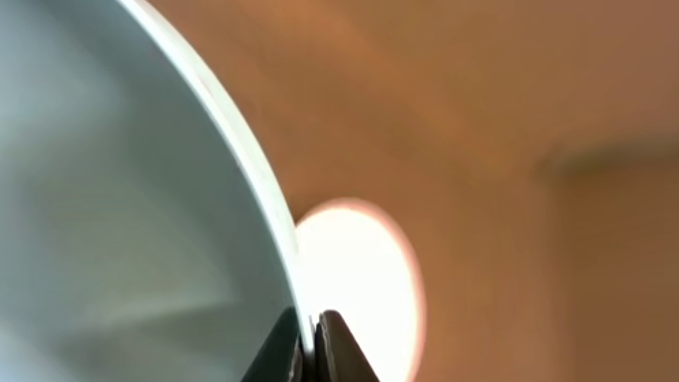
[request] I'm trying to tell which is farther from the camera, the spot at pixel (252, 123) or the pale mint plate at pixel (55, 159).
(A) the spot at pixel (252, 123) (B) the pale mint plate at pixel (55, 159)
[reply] A
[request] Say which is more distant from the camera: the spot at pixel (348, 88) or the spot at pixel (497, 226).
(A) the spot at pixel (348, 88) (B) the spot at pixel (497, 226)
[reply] B
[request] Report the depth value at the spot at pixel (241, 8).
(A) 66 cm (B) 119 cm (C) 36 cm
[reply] C
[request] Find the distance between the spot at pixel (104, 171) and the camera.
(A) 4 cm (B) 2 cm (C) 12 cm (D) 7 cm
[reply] C
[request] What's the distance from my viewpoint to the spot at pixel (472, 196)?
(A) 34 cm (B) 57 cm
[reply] B
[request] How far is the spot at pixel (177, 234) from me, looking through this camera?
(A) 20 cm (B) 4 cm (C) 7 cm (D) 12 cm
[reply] D
